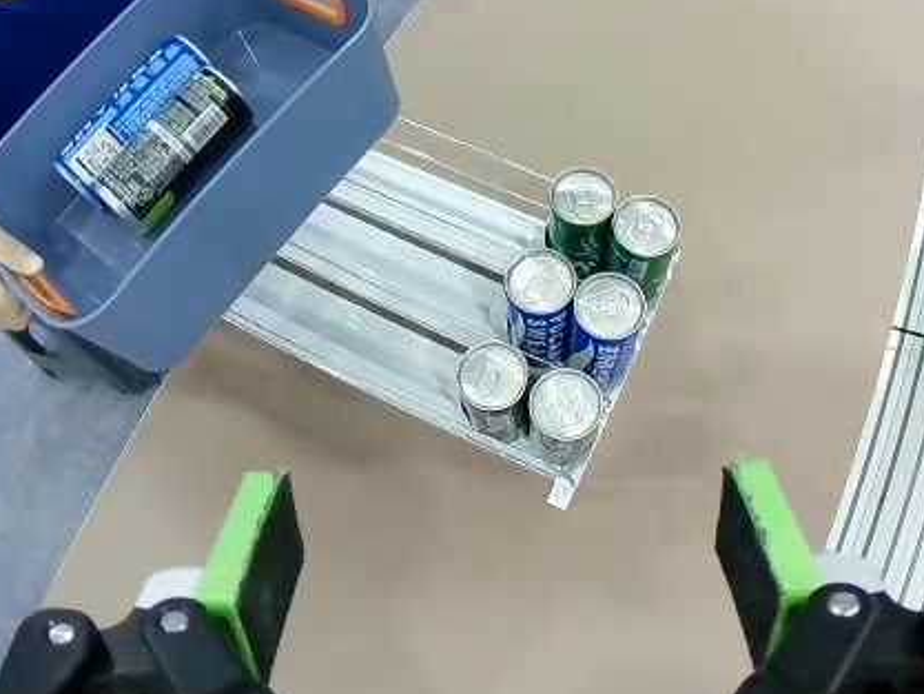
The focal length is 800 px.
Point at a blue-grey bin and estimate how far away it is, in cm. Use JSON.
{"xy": [278, 21], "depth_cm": 58.4}
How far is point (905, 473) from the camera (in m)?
0.761
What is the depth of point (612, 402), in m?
0.659
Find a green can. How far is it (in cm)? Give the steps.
Location: (648, 225)
Edge pixels: (610, 245), (676, 251)
Apparent size = sqrt((676 - 610)^2 + (251 - 245)^2) = 66 px
True size: about 4.9 cm
Depth = focal length * true size / apparent size = 800 * 4.9 / 66 = 59.4 cm
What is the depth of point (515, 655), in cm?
57.6
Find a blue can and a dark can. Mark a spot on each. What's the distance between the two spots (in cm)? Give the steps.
Blue can: at (539, 282), depth: about 57.0 cm
Dark can: at (495, 369), depth: about 55.9 cm
Difference across the image: about 6.8 cm
Depth difference = 57.0 - 55.9 = 1.1 cm
Distance = sqrt(difference across the image^2 + depth difference^2) = sqrt(6.8^2 + 1.1^2) = 6.9 cm
